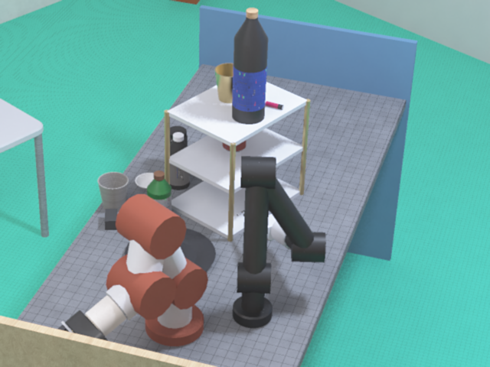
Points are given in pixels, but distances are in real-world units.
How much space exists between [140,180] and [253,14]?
2.273 feet

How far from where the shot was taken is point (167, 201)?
3.38m

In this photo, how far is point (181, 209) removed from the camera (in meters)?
3.47

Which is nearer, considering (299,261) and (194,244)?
(299,261)

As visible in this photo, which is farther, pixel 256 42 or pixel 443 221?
pixel 443 221

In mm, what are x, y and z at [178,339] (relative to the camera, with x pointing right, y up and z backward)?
(-159, -377, -2994)

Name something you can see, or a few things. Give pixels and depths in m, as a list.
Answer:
- cup [224, 82]: 3.329 m

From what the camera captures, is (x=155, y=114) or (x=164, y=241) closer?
(x=164, y=241)

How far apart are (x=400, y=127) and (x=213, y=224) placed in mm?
963

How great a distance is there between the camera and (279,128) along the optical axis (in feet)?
12.71

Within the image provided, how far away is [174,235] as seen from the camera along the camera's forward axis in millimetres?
2809

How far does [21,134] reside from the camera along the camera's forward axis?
4.17m

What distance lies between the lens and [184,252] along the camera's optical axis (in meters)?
3.32

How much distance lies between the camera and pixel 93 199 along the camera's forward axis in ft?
15.32

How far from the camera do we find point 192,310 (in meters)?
3.07

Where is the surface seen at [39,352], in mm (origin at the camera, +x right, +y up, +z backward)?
(-414, -342, -2507)

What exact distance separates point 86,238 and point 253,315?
570 mm

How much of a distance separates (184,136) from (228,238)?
373mm
